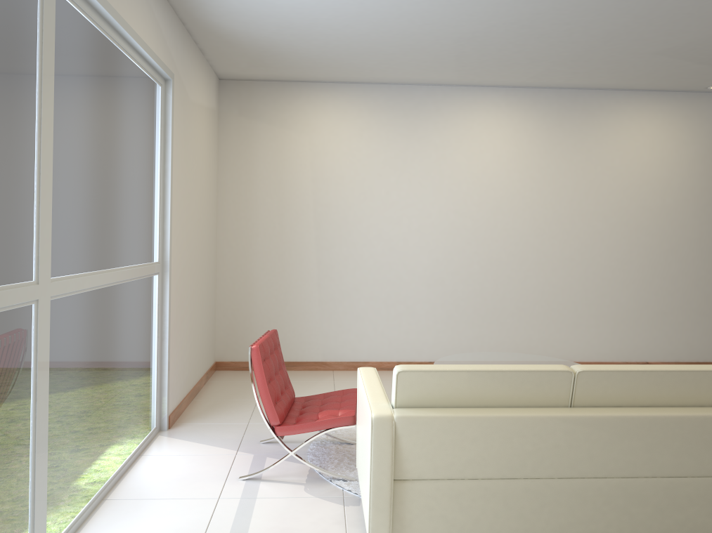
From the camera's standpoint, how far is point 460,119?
688 cm

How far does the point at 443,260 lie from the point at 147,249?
3579 millimetres

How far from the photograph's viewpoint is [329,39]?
5.32 metres

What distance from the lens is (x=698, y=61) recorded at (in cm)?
583

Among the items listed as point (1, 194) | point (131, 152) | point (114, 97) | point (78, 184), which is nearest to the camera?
point (1, 194)

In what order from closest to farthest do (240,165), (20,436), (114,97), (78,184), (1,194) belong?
(1,194) → (20,436) → (78,184) → (114,97) → (240,165)

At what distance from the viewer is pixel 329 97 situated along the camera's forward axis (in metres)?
6.79

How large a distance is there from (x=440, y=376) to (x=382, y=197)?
4.37 m

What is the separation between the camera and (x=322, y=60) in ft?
19.6

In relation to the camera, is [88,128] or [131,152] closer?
[88,128]

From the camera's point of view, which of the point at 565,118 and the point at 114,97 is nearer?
the point at 114,97

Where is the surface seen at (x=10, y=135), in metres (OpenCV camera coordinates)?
(-1.34, -0.51, 2.39)

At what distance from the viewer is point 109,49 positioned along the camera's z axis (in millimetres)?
3455

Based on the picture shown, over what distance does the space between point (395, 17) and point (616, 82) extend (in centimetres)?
317

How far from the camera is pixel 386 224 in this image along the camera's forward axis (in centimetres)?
690

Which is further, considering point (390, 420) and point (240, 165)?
point (240, 165)

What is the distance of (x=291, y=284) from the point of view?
22.5 feet

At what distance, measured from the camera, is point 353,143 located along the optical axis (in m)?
6.83

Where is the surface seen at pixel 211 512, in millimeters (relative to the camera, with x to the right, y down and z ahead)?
(-772, 1308, 3399)

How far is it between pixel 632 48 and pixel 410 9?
2237 mm

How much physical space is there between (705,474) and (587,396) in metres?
0.62

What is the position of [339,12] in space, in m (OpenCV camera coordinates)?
(-0.13, -1.94, 4.65)

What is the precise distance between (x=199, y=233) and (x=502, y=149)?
11.3 ft
